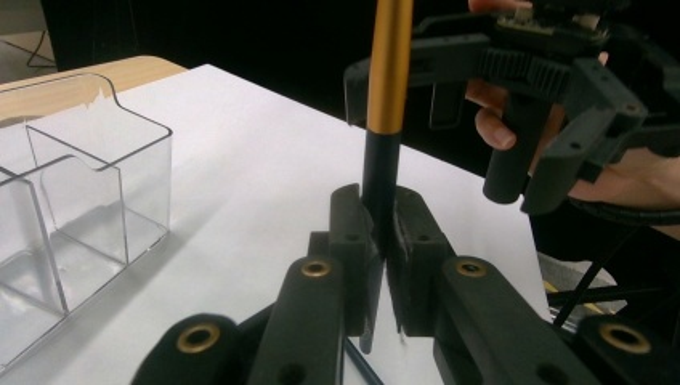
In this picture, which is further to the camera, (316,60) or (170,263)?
(316,60)

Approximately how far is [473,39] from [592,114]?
0.218ft

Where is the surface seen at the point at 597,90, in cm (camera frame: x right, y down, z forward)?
(9.5, -3.8, 12.8)

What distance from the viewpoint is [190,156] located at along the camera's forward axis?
1.100 ft

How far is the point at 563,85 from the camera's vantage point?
146 millimetres

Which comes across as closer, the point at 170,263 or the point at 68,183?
the point at 68,183

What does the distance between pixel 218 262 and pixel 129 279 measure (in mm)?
56

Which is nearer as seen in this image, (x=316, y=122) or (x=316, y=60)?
(x=316, y=122)

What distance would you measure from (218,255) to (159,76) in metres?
0.351

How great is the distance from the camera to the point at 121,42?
1.134m

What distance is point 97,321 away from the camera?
0.195 m

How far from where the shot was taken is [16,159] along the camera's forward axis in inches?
7.24

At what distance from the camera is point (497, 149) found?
0.704 feet

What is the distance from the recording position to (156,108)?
1.265 ft

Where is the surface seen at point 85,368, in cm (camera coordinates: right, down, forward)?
(-12.9, 8.9, 17.5)

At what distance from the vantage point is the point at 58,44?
3.454 feet

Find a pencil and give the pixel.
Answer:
(380, 137)

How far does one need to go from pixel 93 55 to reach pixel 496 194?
1345mm
